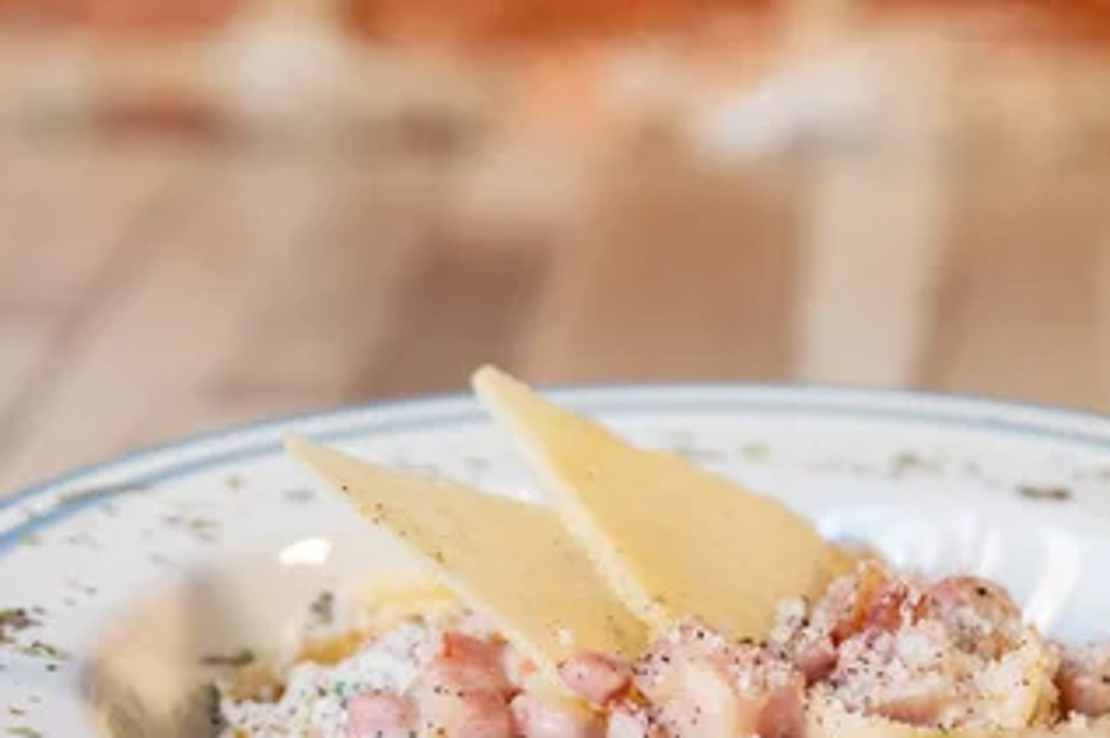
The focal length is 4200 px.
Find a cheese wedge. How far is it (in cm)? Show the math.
Location: (663, 522)
Edges: (474, 389), (814, 596)
Size in the image = sqrt((814 - 474)**2 + (596 - 389)**2) = 398 px
True size ~ 6.7 cm
Depth = focal length * true size / size in the image = 4200 * 6.7 / 398 = 70.7 cm
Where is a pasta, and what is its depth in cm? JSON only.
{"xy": [688, 697], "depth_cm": 66.1}
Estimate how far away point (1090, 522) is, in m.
0.75
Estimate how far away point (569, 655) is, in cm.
67.4
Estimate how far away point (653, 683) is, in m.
0.67
